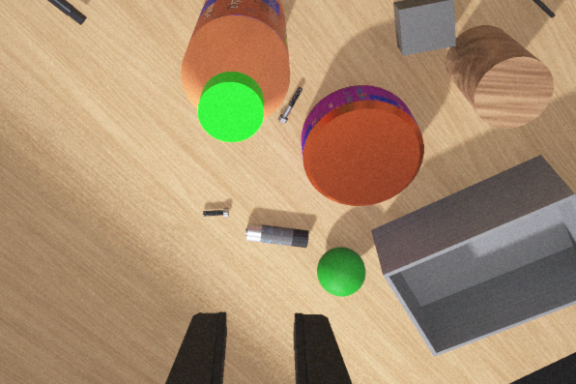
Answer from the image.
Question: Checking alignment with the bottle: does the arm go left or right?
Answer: left

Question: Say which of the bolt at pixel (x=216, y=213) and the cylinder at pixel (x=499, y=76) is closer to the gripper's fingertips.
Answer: the cylinder

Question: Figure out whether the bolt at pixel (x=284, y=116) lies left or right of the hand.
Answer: right

